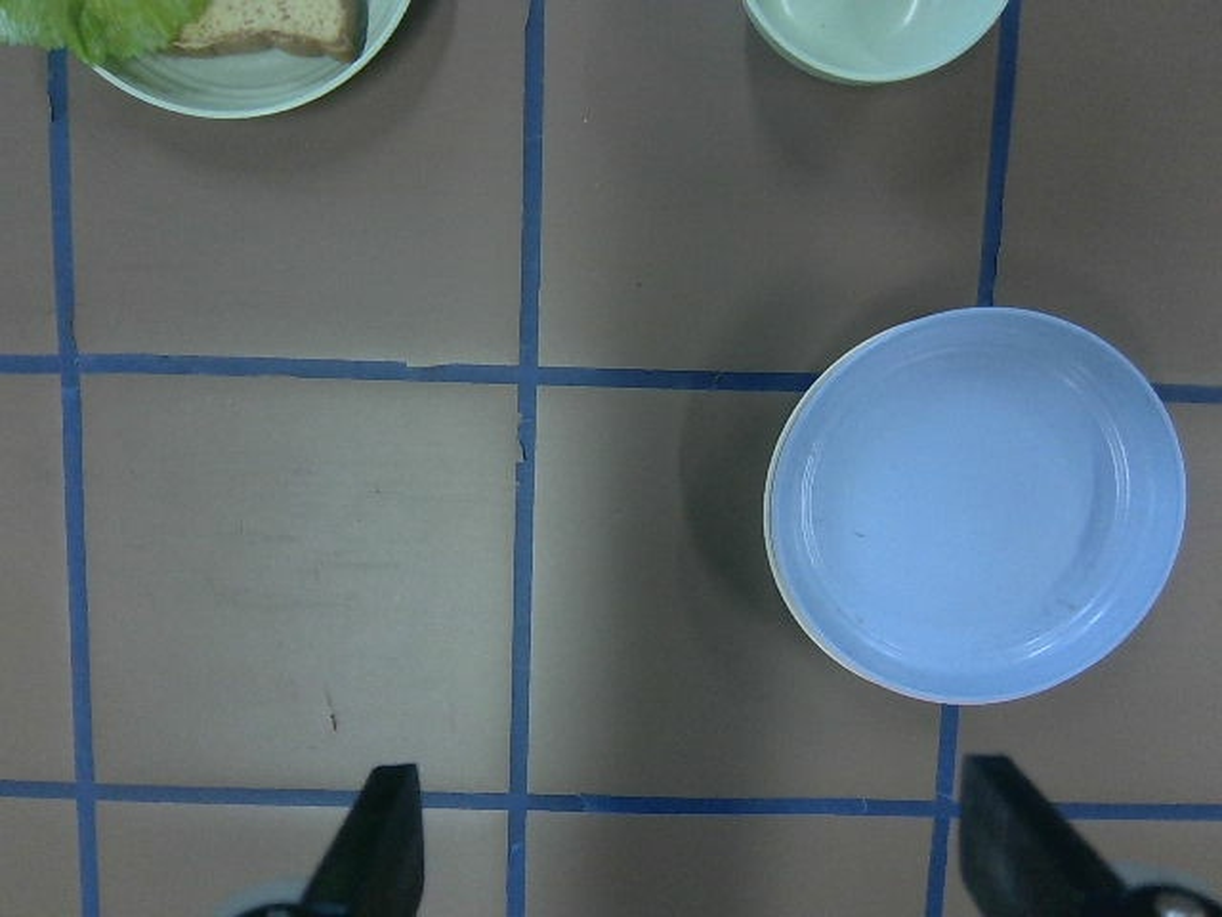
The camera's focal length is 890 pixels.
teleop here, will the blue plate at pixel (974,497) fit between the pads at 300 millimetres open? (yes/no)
yes

